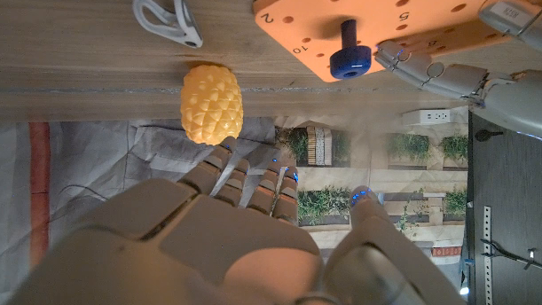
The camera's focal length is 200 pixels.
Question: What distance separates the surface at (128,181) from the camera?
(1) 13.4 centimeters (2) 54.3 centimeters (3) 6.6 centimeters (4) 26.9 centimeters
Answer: 2

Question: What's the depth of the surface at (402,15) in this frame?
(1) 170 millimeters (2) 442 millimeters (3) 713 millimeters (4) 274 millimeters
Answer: 1

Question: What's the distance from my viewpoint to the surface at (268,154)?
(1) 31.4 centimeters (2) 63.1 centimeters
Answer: 2

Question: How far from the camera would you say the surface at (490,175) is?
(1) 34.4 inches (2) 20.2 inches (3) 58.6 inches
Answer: 3

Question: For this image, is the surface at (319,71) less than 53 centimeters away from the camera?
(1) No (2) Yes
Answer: 2

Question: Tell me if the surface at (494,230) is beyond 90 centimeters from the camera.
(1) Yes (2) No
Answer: 1

